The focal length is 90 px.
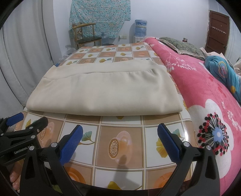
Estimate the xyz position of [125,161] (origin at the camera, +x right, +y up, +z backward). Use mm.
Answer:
(10, -118, -152)

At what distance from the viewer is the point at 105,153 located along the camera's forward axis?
16.2 cm

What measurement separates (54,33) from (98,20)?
0.951 m

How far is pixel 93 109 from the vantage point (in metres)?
0.198

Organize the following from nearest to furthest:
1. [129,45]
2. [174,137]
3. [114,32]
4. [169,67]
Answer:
[174,137] < [169,67] < [129,45] < [114,32]

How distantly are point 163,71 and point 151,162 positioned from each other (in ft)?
0.860

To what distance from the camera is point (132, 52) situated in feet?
1.681

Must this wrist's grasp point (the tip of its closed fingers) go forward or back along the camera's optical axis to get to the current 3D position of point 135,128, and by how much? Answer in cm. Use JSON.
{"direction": "forward", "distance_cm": 6.8}

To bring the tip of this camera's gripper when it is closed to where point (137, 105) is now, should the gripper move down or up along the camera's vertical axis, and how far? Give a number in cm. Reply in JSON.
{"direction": "up", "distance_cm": 2.3}

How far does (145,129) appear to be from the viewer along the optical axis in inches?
7.65

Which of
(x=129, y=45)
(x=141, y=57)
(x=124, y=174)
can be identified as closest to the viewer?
(x=124, y=174)

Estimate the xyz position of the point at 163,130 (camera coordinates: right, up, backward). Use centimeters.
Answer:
(4.7, -3.3, -8.7)

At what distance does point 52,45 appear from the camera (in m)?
1.228

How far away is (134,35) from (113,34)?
0.456 metres

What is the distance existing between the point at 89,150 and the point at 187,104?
0.959 feet

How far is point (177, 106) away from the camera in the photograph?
0.636 feet

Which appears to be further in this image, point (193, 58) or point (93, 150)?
point (193, 58)

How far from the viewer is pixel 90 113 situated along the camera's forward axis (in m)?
0.200

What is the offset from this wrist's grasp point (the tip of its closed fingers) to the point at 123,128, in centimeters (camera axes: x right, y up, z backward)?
(0.7, -2.8, -7.0)

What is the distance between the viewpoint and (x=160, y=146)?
164mm

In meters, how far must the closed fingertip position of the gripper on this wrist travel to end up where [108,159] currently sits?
0.088

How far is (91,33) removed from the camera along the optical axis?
1592mm

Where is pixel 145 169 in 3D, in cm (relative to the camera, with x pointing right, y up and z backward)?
(5.0, -13.3, -13.7)

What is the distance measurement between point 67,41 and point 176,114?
88.04 inches

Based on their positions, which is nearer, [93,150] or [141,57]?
[93,150]

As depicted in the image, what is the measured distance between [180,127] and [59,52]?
205.2 centimetres

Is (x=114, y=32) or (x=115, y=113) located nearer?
(x=115, y=113)
